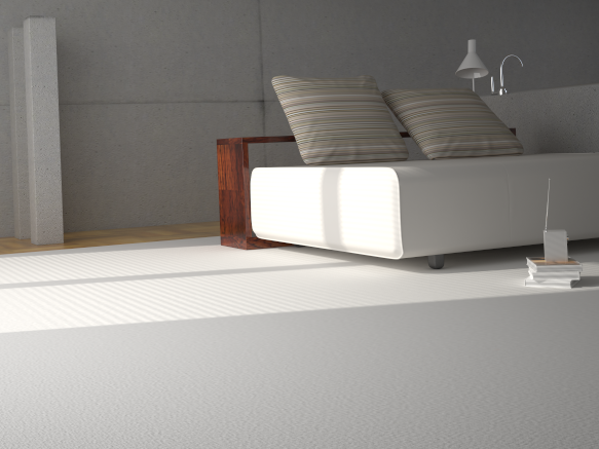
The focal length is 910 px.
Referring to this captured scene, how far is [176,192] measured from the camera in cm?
809

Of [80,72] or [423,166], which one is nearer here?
[423,166]

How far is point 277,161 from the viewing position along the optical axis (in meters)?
8.57

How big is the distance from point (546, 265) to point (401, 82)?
216 inches

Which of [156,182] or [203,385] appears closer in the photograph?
[203,385]

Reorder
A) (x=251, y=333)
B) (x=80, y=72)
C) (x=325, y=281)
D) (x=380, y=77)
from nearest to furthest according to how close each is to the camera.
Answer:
(x=251, y=333)
(x=325, y=281)
(x=80, y=72)
(x=380, y=77)

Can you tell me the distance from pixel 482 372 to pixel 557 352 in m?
0.33

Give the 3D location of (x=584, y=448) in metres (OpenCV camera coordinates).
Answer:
(0.57, 0.45, 1.95)

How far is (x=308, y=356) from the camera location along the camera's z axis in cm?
282

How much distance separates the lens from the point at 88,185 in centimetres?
769

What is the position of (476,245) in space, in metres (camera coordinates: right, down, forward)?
(0.88, 0.10, 4.64)

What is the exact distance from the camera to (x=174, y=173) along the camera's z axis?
8066 mm

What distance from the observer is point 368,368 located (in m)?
2.65

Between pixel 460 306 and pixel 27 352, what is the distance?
64.2 inches

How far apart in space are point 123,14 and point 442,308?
203 inches

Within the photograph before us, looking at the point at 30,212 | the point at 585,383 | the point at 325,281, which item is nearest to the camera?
the point at 585,383

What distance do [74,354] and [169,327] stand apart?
1.60ft

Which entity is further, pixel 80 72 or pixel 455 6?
pixel 455 6

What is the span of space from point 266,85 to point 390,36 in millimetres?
1516

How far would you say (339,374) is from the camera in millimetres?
2592

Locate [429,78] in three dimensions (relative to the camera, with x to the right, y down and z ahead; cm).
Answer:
(134, -151, 939)

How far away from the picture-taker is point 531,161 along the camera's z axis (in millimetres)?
4856

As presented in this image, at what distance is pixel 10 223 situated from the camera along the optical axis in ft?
24.2
